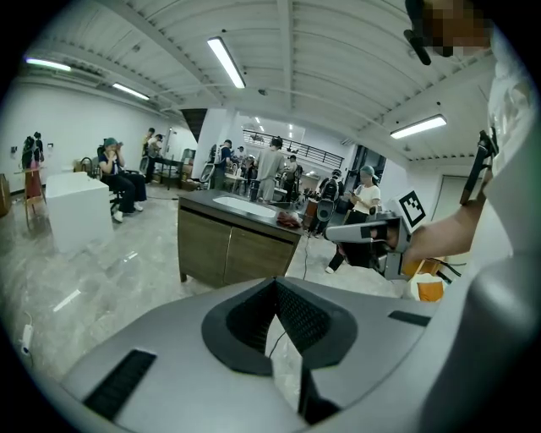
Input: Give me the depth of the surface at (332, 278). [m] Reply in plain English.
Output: That's 1.54 m.
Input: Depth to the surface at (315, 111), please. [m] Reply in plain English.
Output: Looks like 2.56 m.
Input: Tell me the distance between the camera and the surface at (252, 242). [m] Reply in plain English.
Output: 0.73 m or so.
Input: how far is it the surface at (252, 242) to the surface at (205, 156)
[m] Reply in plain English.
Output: Straight line: 3.83 m.
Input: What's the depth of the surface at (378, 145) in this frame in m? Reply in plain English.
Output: Somewhere near 2.67 m.
